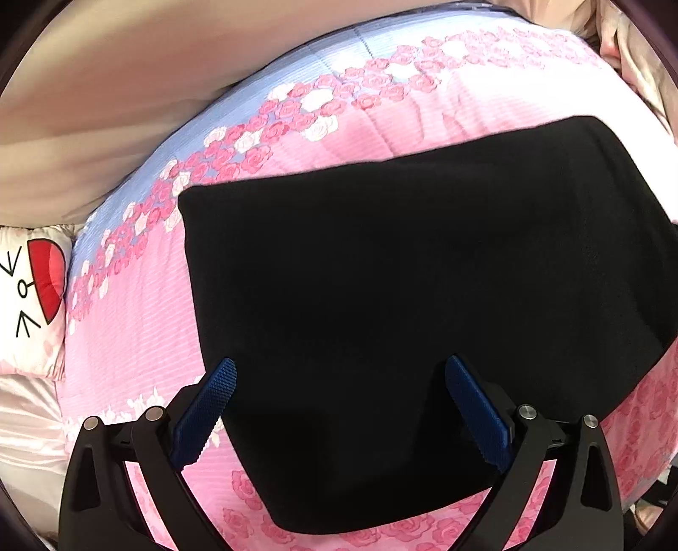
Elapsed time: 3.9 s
Input: Please report the distance between the lens and the spot at pixel (x=498, y=312).
Output: about 4.6in
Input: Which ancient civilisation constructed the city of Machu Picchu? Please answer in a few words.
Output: The Inca civilisation
Input: How far away does the pink rose-print bedspread near (x=140, y=339) sit from the point where this was shot?
Output: about 8.8in
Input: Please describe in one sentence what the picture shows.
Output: A piece of black fabric lies on a pink and blue bedspread with a rose pattern, with two dark gripper fingers bearing blue pads in the foreground and a pillow with a cartoon face at the left edge.
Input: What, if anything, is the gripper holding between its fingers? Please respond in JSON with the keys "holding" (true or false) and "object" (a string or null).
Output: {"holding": false, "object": null}
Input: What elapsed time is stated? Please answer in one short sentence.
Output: The stated elapsed time is 3.9 seconds.
